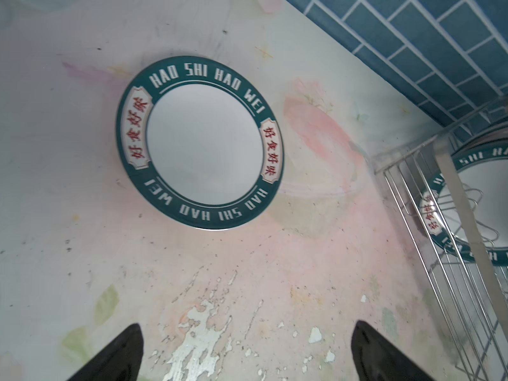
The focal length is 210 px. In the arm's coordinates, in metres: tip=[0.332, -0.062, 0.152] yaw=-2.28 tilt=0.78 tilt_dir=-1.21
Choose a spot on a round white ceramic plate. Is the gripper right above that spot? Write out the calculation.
Round white ceramic plate: at (200, 138)
Going straight down, the gripper lands at: (184, 288)
Error right in the picture ~ 0.008 m
Error up in the picture ~ 0.155 m
Picture right, in the arm's axes = (cos(yaw), sin(yaw)) = (cos(-2.28), sin(-2.28)) = (-0.651, -0.759)
Picture up, in the arm's axes = (-sin(yaw), cos(yaw)) = (0.759, -0.651)
Move = error right * picture right + error up * picture up = 0.008 * (-0.651, -0.759) + 0.155 * (0.759, -0.651) = (0.112, -0.107) m
New position = tip + move = (0.332, -0.062) + (0.112, -0.107) = (0.444, -0.169) m
Distance to move = sqrt(0.112**2 + (-0.107)**2) = 0.155 m
Lined up (within 0.02 m)? 0.155 >= 0.02, so no
